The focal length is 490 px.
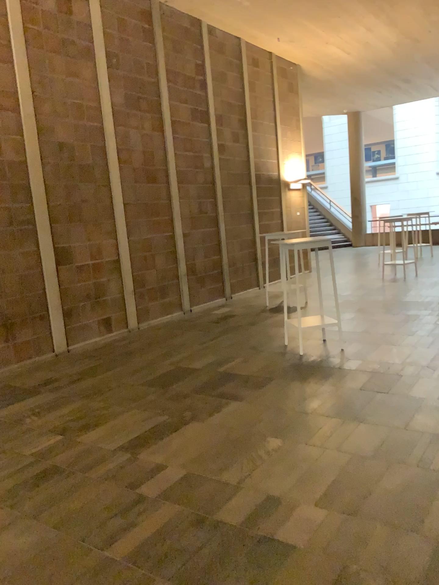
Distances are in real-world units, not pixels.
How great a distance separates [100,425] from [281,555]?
1.96 meters

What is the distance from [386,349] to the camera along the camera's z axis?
4.86 m

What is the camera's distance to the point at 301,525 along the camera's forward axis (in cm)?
230

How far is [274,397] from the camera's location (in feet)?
12.9

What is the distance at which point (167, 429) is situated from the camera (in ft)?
11.5

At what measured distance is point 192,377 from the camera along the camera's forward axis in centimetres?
461

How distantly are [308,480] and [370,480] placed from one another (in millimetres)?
327

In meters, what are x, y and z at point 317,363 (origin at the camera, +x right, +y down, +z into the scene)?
(0.93, 0.70, 4.69)

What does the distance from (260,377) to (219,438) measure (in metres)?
1.25

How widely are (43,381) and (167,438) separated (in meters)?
1.95

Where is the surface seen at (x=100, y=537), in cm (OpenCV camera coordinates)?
(-57, 118, 234)

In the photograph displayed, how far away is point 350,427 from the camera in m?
3.28

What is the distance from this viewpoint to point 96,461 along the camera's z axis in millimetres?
3105

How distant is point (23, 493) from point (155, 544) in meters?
0.99

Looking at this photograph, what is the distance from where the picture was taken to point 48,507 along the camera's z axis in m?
2.63

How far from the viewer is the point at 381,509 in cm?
237

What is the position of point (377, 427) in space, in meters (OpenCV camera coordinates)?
(1.04, 0.91, 3.25)
